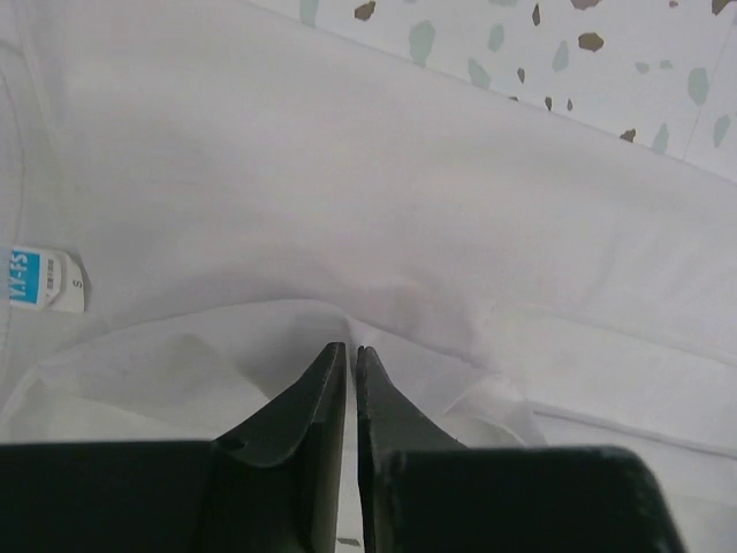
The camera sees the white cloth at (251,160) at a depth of 187 millimetres.
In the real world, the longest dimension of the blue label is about 20 millimetres.
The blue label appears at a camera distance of 175 millimetres.
